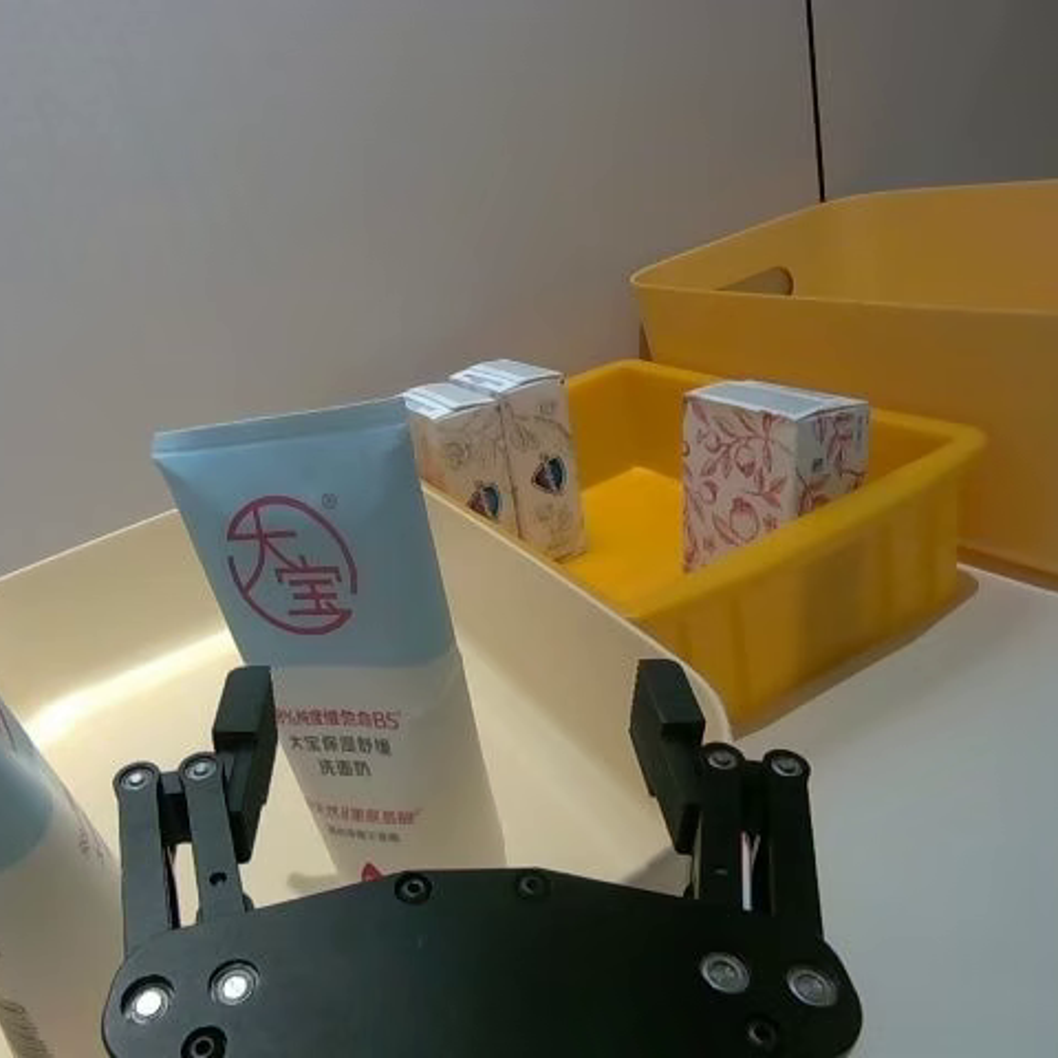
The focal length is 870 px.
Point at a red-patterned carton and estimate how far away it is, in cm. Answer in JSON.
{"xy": [772, 450], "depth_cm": 31.8}
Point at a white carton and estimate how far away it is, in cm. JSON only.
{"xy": [527, 391], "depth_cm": 42.5}
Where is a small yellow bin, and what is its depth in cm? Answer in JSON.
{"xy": [851, 574], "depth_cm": 32.1}
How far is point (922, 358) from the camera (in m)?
0.348
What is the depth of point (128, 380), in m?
0.441
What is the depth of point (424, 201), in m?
0.470
